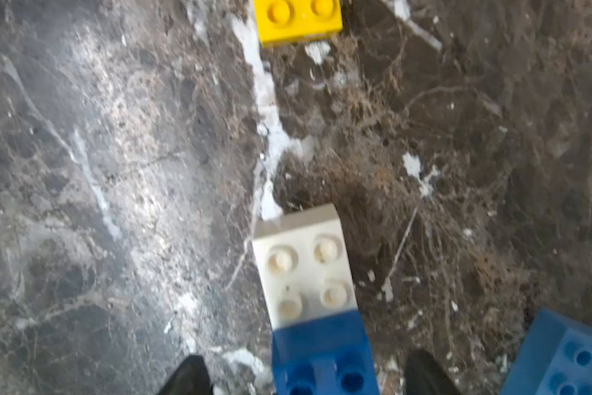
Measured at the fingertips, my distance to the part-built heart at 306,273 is 41 millimetres.
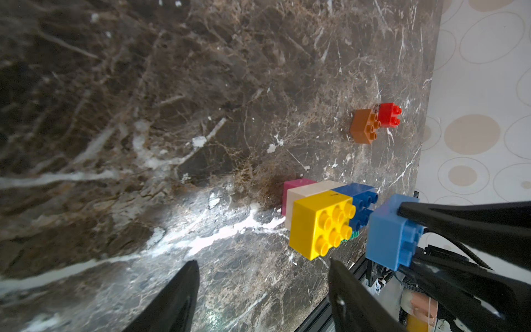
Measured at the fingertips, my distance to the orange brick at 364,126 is 212 millimetres.
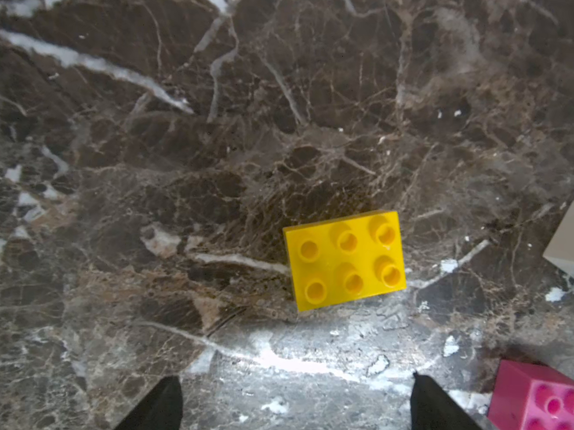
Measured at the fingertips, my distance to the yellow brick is 50 millimetres.
